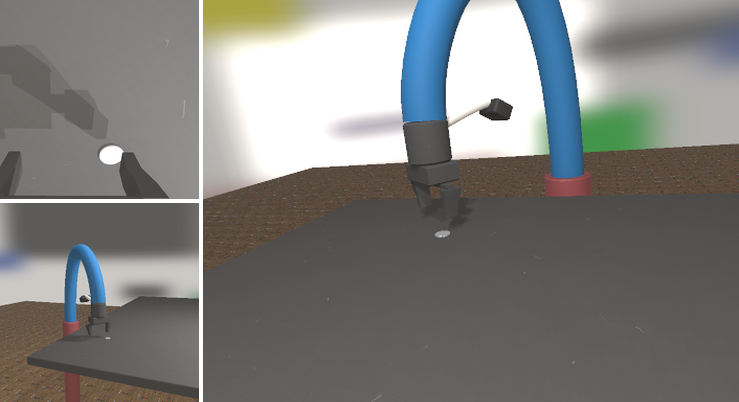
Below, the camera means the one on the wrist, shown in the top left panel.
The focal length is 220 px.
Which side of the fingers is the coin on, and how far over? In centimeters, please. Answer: 3.5 cm right.
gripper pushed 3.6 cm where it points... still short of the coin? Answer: No.
